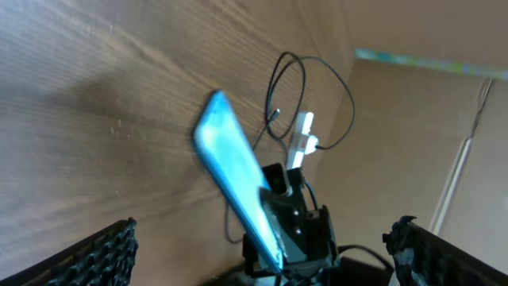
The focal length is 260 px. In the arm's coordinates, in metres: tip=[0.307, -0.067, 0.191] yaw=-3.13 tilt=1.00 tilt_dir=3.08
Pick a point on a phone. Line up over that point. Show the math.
Phone: at (221, 143)
Where the gripper would land: (22, 112)
Error right in the image ≈ 0.064 m
Error up in the image ≈ -0.014 m
Image right, in the arm's axes = (cos(yaw), sin(yaw)) = (cos(-3.13), sin(-3.13)) = (-1.000, -0.012)
Image up, in the arm's axes = (-sin(yaw), cos(yaw)) = (0.012, -1.000)
Move = error right × image right + error up × image up = 0.064 × (-1.000, -0.012) + (-0.014) × (0.012, -1.000) = (-0.064, 0.013) m
Goal = tip + move = (0.307, -0.067) + (-0.064, 0.013) = (0.243, -0.054) m
Distance to move = √((-0.064)² + 0.013²) = 0.065 m
Lined up before the move (within 0.02 m)? 0.065 ≥ 0.02, so no
